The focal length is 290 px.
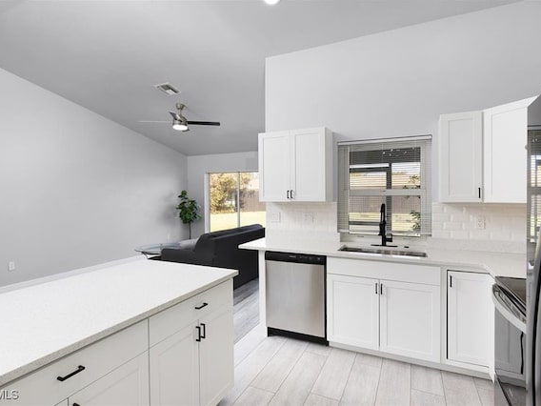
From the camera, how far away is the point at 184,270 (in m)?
1.97

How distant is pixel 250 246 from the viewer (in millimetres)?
3018

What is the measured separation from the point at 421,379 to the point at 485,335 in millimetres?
574

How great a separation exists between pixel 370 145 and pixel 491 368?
2.18 metres

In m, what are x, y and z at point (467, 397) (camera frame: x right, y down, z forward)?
(1.37, 1.37, 2.13)

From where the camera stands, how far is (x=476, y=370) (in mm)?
2301

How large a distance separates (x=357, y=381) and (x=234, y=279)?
2.44m

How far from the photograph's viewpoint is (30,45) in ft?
12.4

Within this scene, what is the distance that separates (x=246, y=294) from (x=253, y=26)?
3385 mm

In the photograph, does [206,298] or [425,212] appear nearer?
[206,298]

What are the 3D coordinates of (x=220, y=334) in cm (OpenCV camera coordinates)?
(-31, 82, 181)

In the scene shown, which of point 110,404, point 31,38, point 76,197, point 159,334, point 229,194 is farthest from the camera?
point 229,194

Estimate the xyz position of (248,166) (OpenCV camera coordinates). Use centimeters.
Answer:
(-59, -95, 758)

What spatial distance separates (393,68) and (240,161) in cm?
501

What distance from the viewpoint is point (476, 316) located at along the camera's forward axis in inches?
89.5

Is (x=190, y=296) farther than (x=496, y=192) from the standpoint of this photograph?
No

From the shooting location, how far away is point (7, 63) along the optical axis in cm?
413

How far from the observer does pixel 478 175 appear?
256cm

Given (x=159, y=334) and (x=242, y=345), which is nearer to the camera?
(x=159, y=334)

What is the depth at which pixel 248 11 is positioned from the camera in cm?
285

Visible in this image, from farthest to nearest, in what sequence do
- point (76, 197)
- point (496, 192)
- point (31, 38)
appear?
1. point (76, 197)
2. point (31, 38)
3. point (496, 192)

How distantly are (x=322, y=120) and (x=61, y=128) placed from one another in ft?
15.3

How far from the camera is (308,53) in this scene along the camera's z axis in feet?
11.3
